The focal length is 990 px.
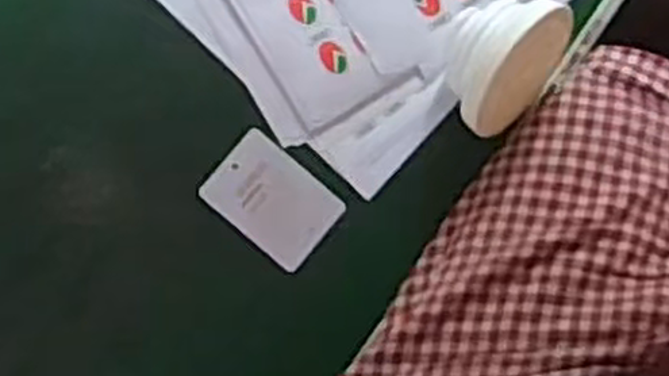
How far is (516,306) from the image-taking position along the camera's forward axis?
1.705 ft

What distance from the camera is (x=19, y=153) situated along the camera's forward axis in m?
0.526

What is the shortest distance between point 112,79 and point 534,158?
23.7 cm

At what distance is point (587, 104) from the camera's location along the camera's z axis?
56.9 cm

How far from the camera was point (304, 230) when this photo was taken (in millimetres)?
558

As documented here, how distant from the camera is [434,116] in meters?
0.573

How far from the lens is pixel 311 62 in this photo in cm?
55.9

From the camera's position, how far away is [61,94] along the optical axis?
0.532 metres

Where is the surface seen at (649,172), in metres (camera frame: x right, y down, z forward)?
(0.170, -0.009, 0.551)

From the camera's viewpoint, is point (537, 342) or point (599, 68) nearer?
point (537, 342)

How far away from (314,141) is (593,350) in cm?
18.5

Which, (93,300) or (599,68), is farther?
(599,68)

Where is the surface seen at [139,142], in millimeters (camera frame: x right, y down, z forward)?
(-107, -25, 543)

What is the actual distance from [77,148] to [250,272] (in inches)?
4.60

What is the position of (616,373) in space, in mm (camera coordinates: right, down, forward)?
(140, 92, 507)

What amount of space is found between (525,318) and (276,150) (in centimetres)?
16.1

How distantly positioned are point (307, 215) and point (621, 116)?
0.602 feet

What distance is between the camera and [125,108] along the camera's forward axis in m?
0.541

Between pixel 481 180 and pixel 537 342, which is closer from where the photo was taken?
pixel 537 342

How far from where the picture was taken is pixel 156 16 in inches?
21.55

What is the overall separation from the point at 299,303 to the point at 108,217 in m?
0.115
